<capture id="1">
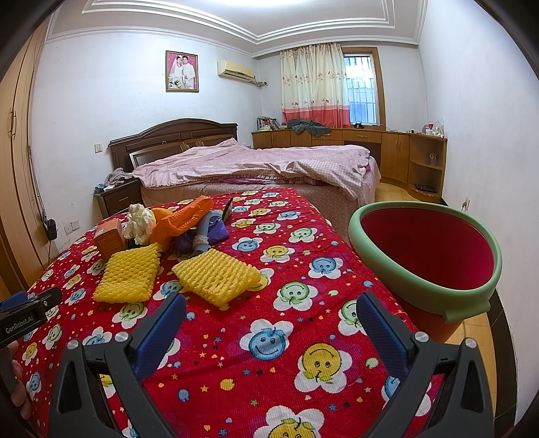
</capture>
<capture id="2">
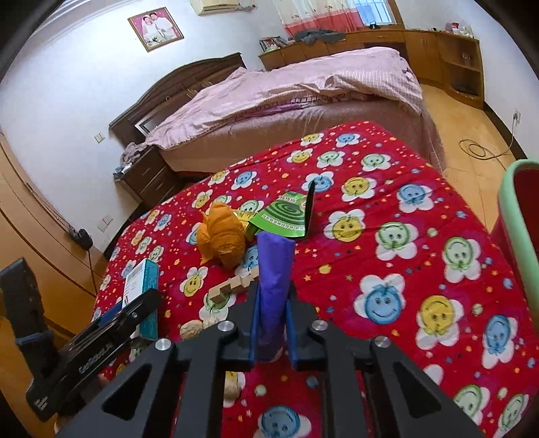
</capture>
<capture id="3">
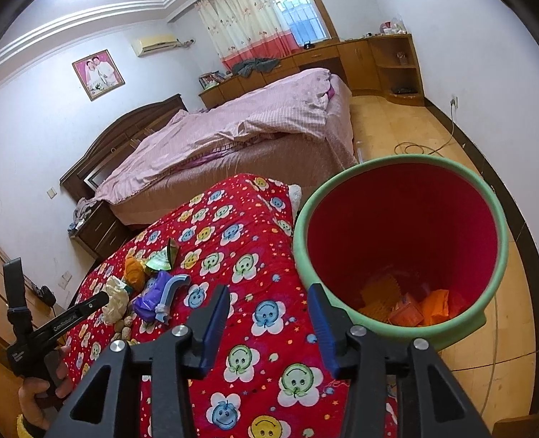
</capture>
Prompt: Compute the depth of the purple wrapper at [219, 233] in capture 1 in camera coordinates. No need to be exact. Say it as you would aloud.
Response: twenty-eight centimetres

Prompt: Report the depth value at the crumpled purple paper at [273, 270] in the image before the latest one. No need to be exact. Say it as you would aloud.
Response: ten centimetres

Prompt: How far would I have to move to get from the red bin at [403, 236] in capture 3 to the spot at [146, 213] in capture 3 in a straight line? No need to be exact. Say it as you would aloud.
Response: one hundred fifty-six centimetres

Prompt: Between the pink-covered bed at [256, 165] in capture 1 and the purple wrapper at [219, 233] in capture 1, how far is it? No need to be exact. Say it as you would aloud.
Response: ninety-one centimetres

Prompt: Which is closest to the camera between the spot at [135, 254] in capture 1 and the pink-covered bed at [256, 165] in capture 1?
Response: the spot at [135, 254] in capture 1

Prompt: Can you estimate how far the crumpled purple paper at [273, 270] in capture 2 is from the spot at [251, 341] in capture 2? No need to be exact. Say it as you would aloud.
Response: four centimetres

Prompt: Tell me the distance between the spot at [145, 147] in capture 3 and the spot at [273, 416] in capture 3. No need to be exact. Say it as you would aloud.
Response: two hundred forty-four centimetres

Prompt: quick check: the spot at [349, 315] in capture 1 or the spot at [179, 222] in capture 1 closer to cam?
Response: the spot at [349, 315] in capture 1

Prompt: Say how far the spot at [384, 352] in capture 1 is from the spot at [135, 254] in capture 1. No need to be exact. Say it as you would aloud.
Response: twenty-five centimetres

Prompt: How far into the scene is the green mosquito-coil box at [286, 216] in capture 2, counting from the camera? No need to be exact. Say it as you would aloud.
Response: twenty centimetres

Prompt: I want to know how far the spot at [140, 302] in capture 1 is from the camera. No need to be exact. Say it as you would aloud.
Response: seventeen centimetres

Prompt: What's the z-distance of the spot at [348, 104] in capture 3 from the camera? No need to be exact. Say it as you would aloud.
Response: one hundred sixty-four centimetres

